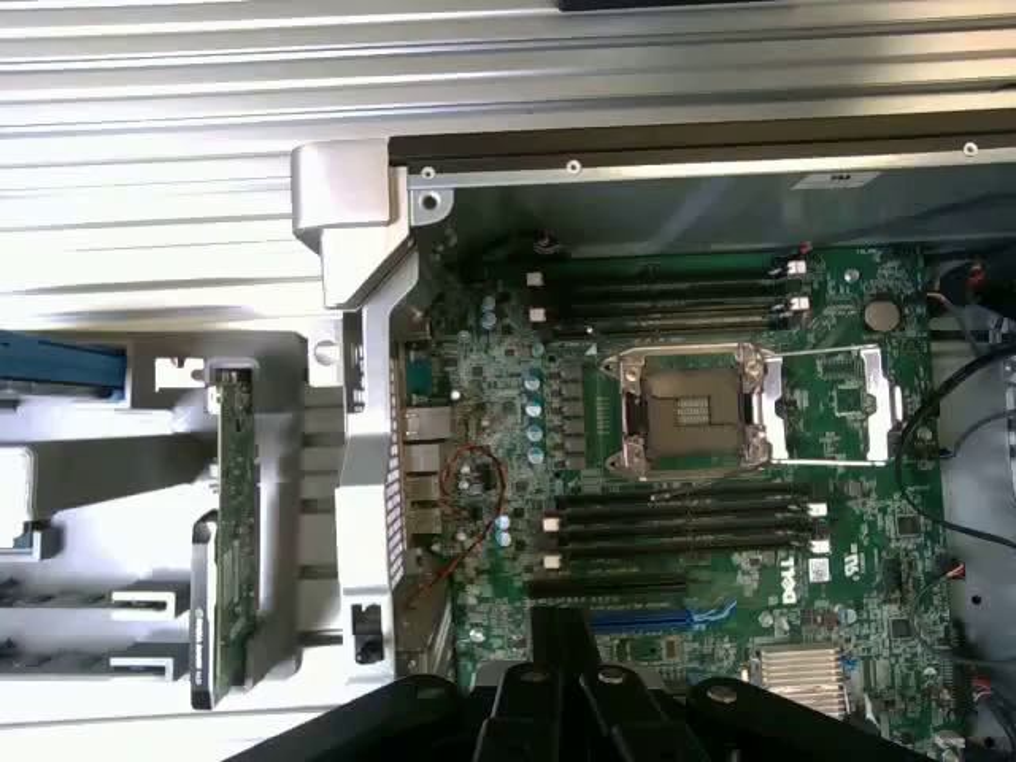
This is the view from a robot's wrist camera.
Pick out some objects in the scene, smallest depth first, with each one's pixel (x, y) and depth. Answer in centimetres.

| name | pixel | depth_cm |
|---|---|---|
| blue plastic part | [35, 359] | 27.7 |
| black cable | [997, 353] | 33.9 |
| silver heatsink | [810, 675] | 35.0 |
| blue plastic part | [665, 619] | 35.0 |
| black RAM slot | [631, 583] | 35.4 |
| black RAM slot | [567, 535] | 35.6 |
| black RAM slot | [781, 538] | 35.6 |
| black RAM slot | [672, 508] | 35.9 |
| black RAM slot | [708, 491] | 36.0 |
| green motherboard | [691, 453] | 36.1 |
| metal CPU socket | [686, 408] | 36.3 |
| black RAM slot | [758, 304] | 36.4 |
| black RAM slot | [751, 319] | 36.4 |
| black RAM slot | [645, 281] | 36.5 |

